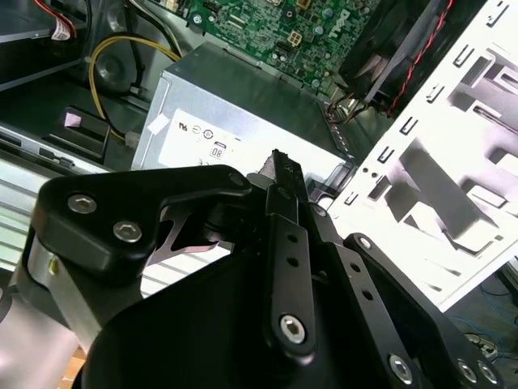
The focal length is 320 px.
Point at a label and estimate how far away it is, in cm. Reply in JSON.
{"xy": [195, 142], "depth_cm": 21.7}
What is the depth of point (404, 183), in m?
0.40
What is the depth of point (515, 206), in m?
0.42
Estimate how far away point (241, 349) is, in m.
0.06
